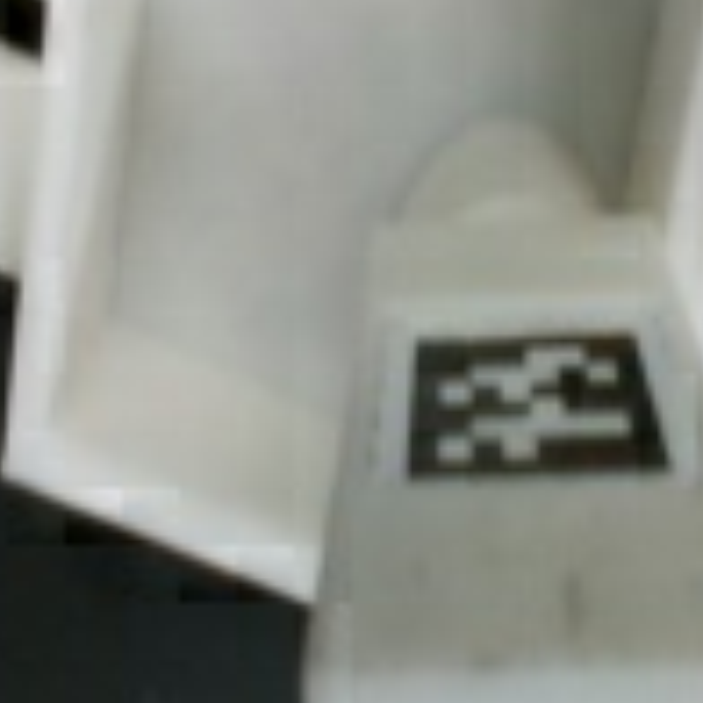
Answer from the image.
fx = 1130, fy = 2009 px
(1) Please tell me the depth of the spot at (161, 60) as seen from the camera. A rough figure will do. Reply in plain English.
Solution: In camera coordinates, the spot at (161, 60) has a depth of 0.15 meters.
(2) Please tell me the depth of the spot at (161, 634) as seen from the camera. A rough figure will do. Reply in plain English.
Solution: In camera coordinates, the spot at (161, 634) has a depth of 0.17 meters.
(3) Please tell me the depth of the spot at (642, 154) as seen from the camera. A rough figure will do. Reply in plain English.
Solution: In camera coordinates, the spot at (642, 154) has a depth of 0.14 meters.
